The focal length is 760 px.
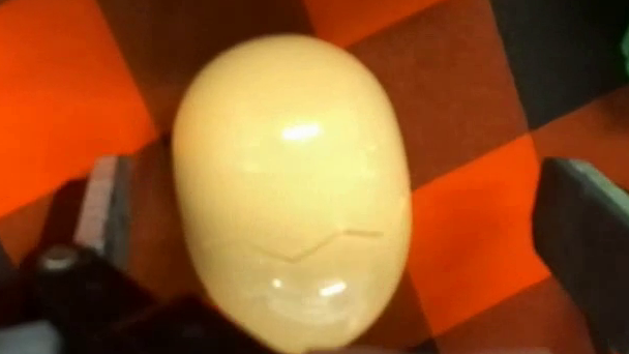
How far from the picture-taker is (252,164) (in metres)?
0.128

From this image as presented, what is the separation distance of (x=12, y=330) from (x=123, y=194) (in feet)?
0.121

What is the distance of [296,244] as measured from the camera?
131 mm

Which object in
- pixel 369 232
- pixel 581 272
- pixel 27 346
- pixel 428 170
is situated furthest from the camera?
pixel 428 170

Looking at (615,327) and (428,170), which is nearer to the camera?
(615,327)

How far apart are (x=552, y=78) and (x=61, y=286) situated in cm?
12.9

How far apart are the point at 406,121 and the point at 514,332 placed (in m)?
0.069

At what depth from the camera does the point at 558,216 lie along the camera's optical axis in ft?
0.541

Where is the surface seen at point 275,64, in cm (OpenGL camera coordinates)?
(-0.7, 2.0, -13.2)

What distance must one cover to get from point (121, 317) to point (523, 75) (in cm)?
12.1

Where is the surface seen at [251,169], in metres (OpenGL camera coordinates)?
(-0.011, 0.001, -0.128)

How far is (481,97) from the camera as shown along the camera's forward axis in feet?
0.605

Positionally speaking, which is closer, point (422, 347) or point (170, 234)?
point (170, 234)

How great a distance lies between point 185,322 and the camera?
9.5 centimetres

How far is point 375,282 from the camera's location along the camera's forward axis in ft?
0.459

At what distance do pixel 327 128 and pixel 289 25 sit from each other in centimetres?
4.1

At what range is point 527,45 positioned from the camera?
0.603ft

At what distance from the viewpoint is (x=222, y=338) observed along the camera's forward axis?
0.094 m

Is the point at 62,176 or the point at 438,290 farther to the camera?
the point at 438,290

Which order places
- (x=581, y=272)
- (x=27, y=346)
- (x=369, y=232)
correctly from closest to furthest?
(x=27, y=346) → (x=369, y=232) → (x=581, y=272)

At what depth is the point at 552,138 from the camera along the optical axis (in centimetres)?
19.5

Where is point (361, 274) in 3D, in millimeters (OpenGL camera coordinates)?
(8, -17, -137)
